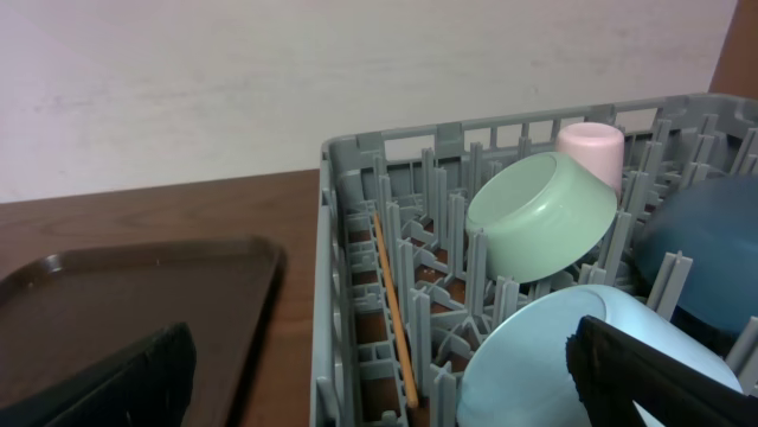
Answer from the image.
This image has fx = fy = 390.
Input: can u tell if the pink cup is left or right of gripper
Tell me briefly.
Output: The answer is right.
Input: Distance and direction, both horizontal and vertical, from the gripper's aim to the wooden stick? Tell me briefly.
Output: Shift 20 mm right and 135 mm down.
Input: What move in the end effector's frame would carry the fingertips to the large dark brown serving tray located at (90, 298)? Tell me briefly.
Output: Go 306 mm left, 181 mm down and 257 mm forward.
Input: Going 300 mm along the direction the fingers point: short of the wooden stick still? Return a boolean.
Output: false
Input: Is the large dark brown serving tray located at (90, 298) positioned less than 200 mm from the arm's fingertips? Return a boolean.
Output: false
